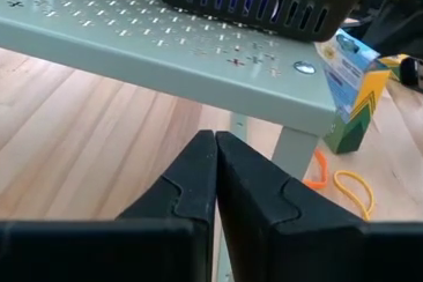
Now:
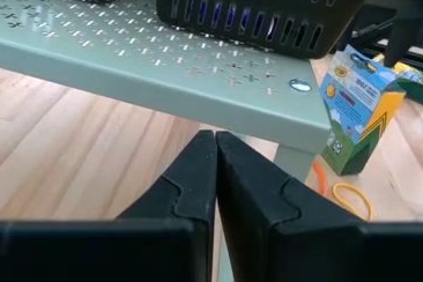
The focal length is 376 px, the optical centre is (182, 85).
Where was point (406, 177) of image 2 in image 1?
[407, 165]
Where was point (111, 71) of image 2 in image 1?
[113, 50]
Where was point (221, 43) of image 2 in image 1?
[224, 25]
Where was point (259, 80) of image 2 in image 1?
[263, 62]
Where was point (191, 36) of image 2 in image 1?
[194, 18]
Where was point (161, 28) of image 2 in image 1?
[163, 9]
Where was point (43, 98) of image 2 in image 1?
[43, 84]
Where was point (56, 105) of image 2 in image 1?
[56, 91]
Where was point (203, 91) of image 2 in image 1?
[207, 72]
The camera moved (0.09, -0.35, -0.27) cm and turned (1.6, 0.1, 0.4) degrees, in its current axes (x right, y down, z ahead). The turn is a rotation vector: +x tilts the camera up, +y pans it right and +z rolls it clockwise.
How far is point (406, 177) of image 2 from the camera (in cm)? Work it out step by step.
Match in image 1: (407, 165)
Lens distortion: small
With the camera's turn undone = (407, 165) rotated by (-1.6, -0.1, -0.4) degrees = (408, 174)
Parallax in y = 174 − 177 = -3 px, too small to triangulate
Estimated depth ≈ 38.3 cm
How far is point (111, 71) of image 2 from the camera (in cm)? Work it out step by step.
Match in image 1: (113, 50)
Lens distortion: small
With the camera's turn undone = (113, 50) rotated by (-1.6, -0.1, -0.4) degrees = (112, 61)
Parallax in y = 61 − 71 = -10 px
Pixels from centre = 61 − 85 = -24 px
Depth = (focal length × move down − pixels from centre × move ahead) / parallax = (376 × (-0.35) − (-24) × (-0.27)) / (-10) = (-131.6 − 6.48) / (-10) = -138.08 / (-10) = 13.8 cm
